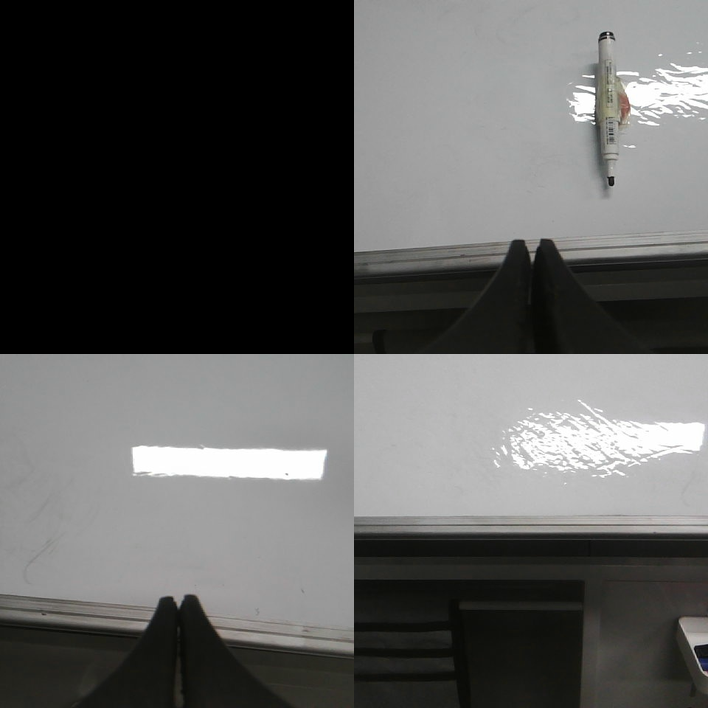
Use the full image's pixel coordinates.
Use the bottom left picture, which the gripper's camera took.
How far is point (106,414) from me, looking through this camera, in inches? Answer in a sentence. Point (106,414) appears at a camera distance of 12.9in.
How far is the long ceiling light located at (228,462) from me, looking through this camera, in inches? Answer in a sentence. The long ceiling light located at (228,462) appears at a camera distance of 12.2in.
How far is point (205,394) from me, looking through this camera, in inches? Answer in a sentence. Point (205,394) appears at a camera distance of 12.9in.
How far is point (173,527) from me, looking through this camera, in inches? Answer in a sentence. Point (173,527) appears at a camera distance of 11.6in.
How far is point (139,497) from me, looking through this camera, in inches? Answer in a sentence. Point (139,497) appears at a camera distance of 12.0in.
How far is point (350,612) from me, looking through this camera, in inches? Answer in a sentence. Point (350,612) appears at a camera distance of 10.6in.
